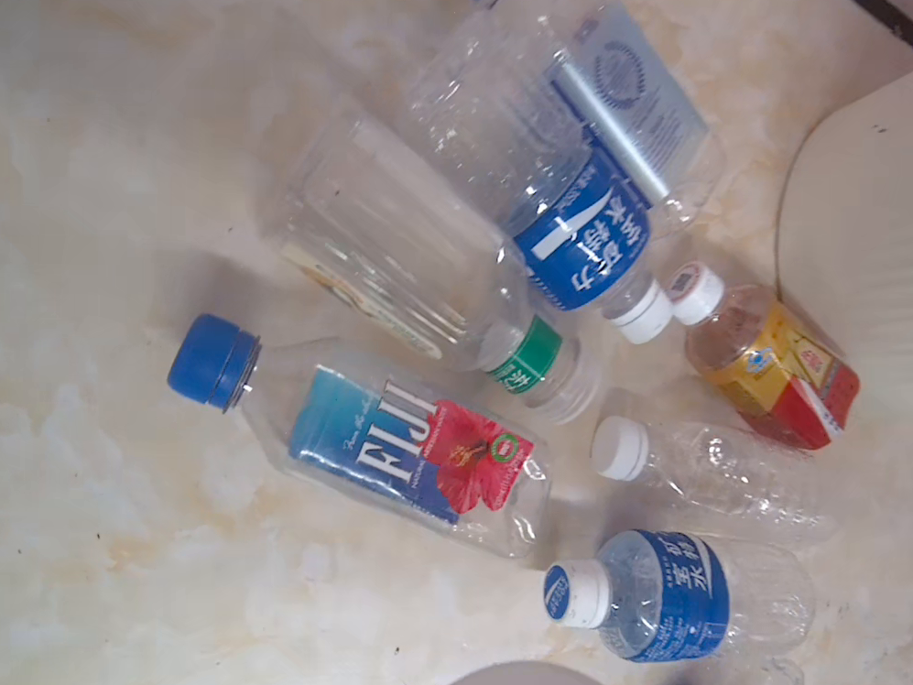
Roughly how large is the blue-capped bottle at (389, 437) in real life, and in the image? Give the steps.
Real size ≈ 16.5 cm
Edges: (178, 351), (547, 501)
Apparent size = √((547 − 178)² + (501 − 351)²) = 398 px
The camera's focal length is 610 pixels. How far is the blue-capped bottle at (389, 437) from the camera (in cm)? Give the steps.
Depth = focal length × real size ÷ apparent size = 610 × 16.5 ÷ 398 = 25.3 cm
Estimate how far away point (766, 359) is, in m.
0.34
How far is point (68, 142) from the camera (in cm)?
23.6
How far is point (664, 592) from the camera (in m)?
0.30
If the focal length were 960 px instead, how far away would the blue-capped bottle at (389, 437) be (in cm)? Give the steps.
Depth = focal length × real size ÷ apparent size = 960 × 16.5 ÷ 398 = 39.8 cm
